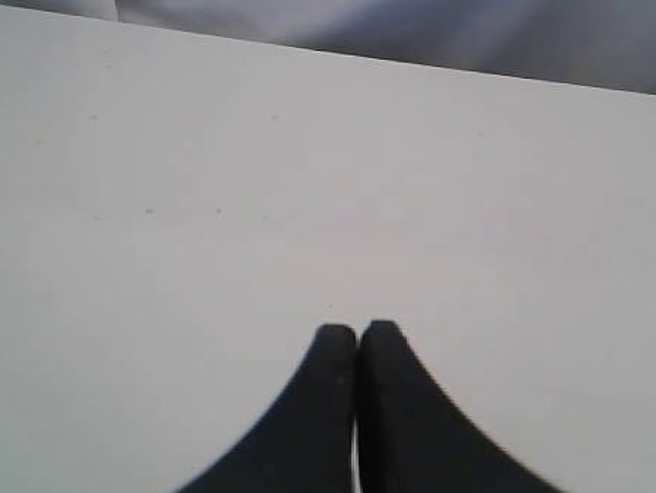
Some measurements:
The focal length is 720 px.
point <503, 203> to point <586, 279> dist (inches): 3
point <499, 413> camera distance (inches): 14
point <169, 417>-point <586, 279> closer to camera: point <169, 417>
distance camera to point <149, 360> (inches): 14
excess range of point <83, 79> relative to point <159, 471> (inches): 11
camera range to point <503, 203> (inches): 19
